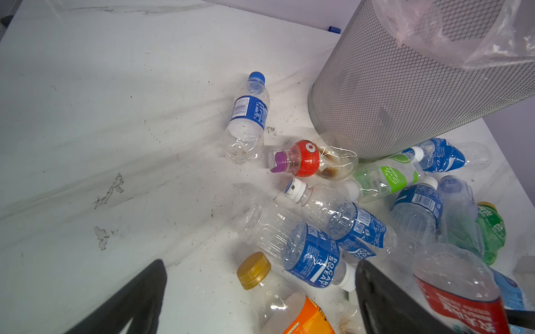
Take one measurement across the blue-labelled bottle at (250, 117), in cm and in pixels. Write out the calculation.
Actual size ≈ 5.0 cm
Opposite edges: (232, 114), (265, 121)
Apparent size = √((265 - 232)² + (121 - 114)²) = 34 px
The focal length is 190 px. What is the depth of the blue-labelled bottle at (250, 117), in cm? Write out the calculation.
Distance from the camera = focal length × actual size / apparent size = 190 × 5.0 / 34 = 27.9 cm
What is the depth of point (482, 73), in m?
0.19
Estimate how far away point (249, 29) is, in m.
0.43
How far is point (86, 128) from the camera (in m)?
0.27
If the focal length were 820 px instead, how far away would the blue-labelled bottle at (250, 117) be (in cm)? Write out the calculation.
Distance from the camera = focal length × actual size / apparent size = 820 × 5.0 / 34 = 120.6 cm
